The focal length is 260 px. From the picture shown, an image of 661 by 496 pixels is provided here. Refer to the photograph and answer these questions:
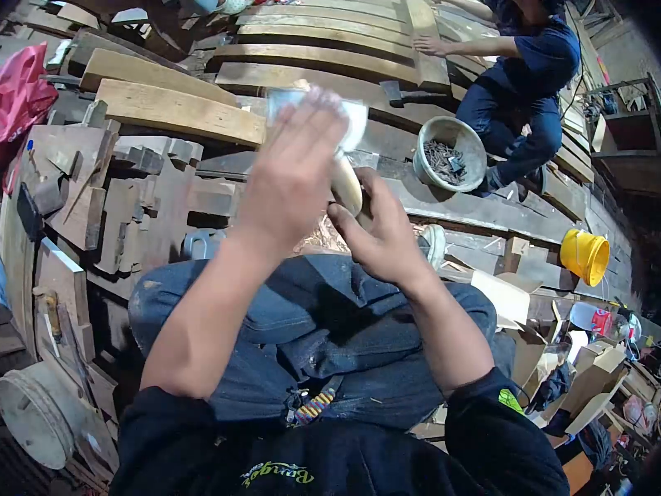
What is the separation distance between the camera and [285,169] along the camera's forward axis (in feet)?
0.627

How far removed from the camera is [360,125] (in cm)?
21.4

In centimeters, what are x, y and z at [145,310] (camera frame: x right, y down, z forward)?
(-22.6, 7.6, 24.5)

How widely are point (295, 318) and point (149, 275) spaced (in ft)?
0.744

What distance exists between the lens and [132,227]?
0.448 m

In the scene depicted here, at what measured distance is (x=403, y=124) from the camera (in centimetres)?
89.4

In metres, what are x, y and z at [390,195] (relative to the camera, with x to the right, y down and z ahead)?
(0.058, -0.051, 0.238)

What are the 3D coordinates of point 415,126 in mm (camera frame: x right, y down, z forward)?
(346, -489, 902)

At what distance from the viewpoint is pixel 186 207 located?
722 millimetres

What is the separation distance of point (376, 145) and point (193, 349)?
3.195ft

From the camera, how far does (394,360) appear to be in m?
0.383

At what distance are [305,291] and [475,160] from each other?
82.6cm

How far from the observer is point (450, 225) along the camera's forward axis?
97.4 centimetres

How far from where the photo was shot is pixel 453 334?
0.847 feet

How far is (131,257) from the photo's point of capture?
0.468 meters
